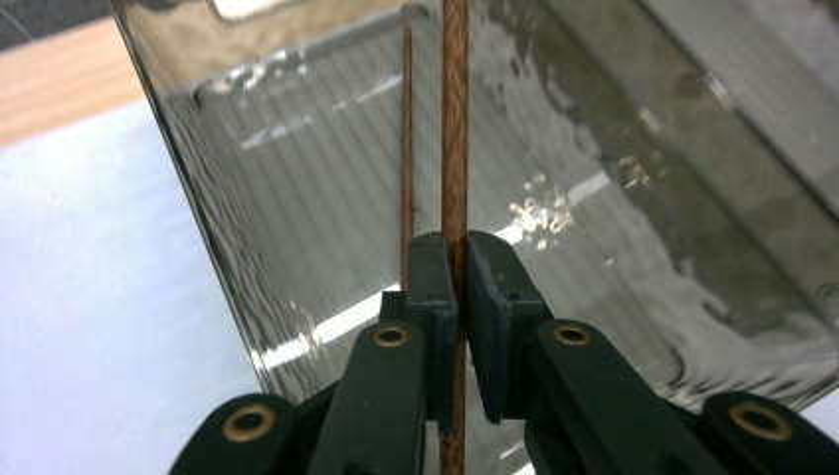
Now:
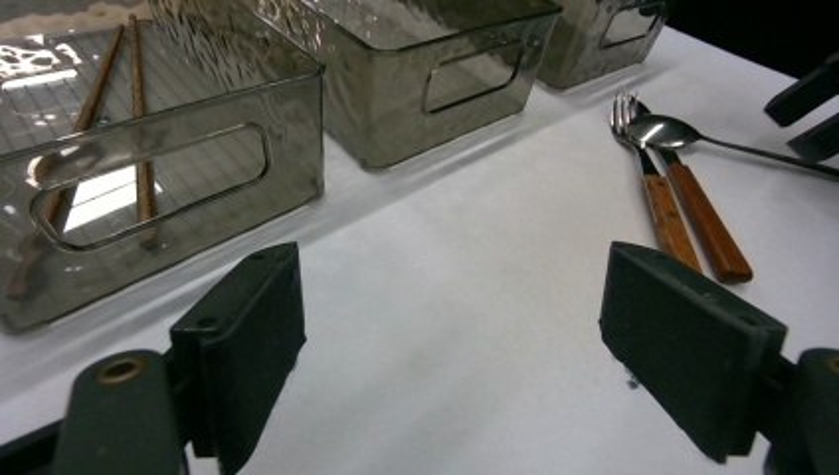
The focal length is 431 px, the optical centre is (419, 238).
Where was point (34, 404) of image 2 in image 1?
out of view
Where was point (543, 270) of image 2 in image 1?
out of view
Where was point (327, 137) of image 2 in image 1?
hidden
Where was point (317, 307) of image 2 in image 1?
out of view
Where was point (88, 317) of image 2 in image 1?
out of view
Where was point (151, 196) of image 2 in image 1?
hidden
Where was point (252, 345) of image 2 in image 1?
on the gripper
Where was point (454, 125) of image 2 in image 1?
out of view
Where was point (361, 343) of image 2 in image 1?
out of view
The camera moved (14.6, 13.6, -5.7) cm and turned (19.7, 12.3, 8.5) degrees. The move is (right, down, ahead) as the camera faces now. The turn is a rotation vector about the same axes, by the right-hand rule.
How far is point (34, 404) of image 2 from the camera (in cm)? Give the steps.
Same point in image 1: out of view, so can't triangulate
Depth by eye ≈ 15.3 cm
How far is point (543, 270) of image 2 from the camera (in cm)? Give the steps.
Same point in image 1: out of view, so can't triangulate
Depth by eye ≈ 22.7 cm
